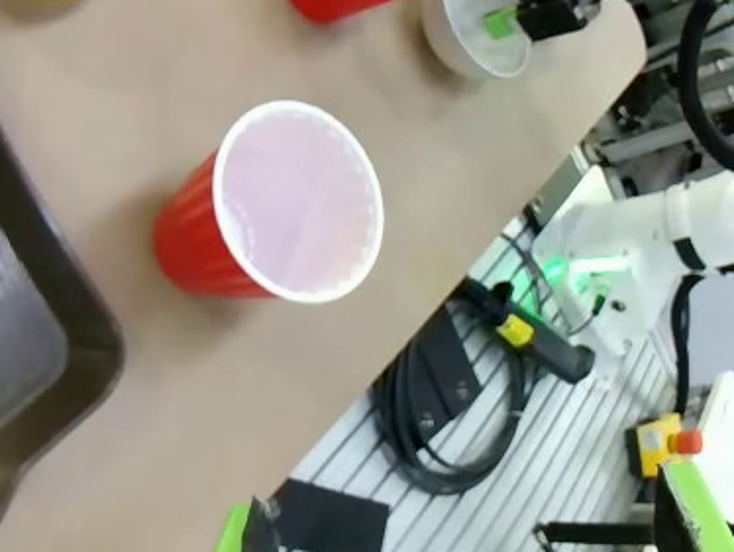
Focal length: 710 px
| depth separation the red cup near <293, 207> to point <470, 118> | 205 mm |
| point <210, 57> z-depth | 430 mm |
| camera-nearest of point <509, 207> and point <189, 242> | point <189, 242> |
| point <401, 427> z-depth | 666 mm |
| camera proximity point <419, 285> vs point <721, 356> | point <419, 285> |
